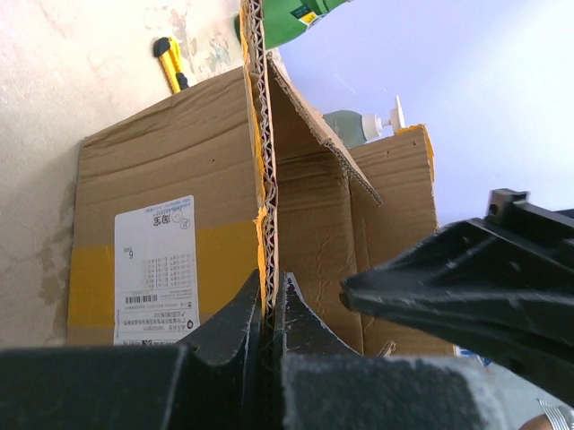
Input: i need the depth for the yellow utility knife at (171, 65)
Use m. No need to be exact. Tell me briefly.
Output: 0.39 m or so.
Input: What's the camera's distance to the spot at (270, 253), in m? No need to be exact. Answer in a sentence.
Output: I'd estimate 0.12 m.
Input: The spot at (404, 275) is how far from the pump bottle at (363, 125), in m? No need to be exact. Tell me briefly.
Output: About 0.49 m, straight-line.
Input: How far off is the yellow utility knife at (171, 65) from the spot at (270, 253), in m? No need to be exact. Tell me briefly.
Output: 0.35 m or so.
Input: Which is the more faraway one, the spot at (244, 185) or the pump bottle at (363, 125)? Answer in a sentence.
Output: The pump bottle at (363, 125) sits farther back.
